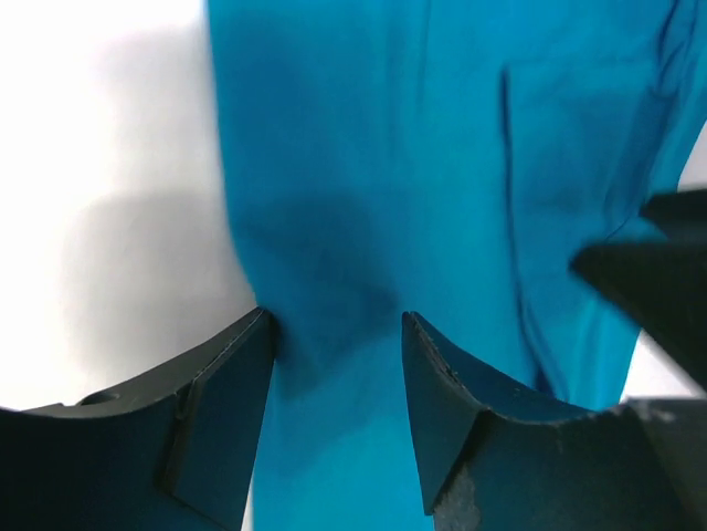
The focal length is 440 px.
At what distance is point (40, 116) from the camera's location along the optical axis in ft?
0.362

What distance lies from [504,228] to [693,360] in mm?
82

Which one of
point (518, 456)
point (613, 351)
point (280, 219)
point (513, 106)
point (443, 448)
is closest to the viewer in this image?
point (518, 456)

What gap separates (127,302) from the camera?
0.132 metres

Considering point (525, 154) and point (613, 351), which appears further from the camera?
point (613, 351)

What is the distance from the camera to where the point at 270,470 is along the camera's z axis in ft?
0.542

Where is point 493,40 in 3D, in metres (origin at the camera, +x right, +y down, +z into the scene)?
(0.052, -0.085, 0.158)

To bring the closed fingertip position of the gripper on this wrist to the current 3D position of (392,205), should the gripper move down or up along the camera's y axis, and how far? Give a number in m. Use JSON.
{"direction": "up", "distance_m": 0.041}

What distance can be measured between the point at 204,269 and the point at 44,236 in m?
0.044

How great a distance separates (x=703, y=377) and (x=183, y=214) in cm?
15.3

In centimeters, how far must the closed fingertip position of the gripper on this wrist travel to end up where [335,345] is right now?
1.7

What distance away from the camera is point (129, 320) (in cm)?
13.3

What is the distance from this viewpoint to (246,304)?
0.485 ft

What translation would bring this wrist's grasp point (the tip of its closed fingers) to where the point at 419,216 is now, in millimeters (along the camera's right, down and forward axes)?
(31, -37, 14)

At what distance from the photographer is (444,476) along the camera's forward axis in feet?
0.255

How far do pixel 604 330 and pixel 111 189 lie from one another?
0.236 metres

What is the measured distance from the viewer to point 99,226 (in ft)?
0.403

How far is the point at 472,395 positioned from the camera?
7.7 cm

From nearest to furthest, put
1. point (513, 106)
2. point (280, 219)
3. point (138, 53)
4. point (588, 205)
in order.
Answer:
point (138, 53)
point (280, 219)
point (513, 106)
point (588, 205)

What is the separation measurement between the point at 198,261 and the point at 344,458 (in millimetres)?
101

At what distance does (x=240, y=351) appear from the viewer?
0.348 ft

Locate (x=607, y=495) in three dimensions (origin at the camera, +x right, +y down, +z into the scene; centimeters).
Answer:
(2.1, 1.8, 3.5)

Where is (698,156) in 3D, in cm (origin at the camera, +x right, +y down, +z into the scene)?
(18.7, -6.1, 23.1)

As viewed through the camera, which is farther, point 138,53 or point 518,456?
point 138,53

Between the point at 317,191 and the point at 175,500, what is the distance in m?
0.100

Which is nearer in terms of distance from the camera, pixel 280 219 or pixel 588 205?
pixel 280 219

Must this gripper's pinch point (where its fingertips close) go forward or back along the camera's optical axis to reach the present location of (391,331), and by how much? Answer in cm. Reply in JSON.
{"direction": "forward", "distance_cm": 2.3}
